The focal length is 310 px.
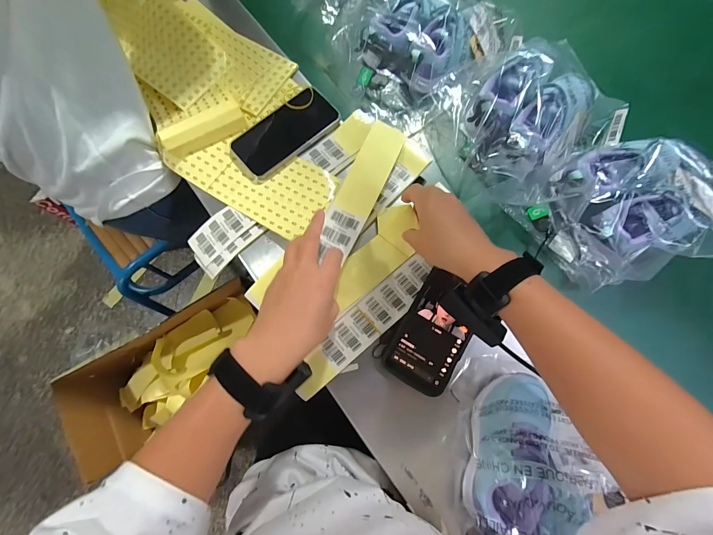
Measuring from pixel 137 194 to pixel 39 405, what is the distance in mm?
1062

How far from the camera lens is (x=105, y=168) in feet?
1.409

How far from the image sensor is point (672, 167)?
0.374m

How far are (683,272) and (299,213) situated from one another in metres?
0.528

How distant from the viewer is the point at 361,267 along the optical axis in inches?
16.21

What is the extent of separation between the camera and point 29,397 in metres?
1.029

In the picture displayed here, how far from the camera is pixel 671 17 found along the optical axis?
551mm

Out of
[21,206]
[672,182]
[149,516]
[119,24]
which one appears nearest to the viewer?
[149,516]

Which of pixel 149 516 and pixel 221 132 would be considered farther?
pixel 221 132

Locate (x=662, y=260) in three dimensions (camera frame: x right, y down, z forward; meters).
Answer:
(0.402, -0.009, 0.407)

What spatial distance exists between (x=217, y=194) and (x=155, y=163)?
0.387 feet

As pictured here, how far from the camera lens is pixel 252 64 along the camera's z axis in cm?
48.4

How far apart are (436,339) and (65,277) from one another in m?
1.372

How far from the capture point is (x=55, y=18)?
358 millimetres

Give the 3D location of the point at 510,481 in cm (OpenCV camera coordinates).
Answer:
(14.7, 20.6, 29.8)

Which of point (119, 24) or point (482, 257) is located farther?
point (119, 24)

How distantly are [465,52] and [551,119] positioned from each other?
17.1cm

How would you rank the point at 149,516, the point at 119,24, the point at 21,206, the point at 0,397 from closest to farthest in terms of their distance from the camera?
the point at 149,516, the point at 119,24, the point at 0,397, the point at 21,206

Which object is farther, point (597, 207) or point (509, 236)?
point (509, 236)

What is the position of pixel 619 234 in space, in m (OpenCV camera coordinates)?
(0.322, -0.040, 0.378)

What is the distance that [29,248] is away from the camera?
115.1cm

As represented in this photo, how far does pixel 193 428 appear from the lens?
0.262 metres

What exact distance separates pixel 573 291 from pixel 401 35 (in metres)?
0.452
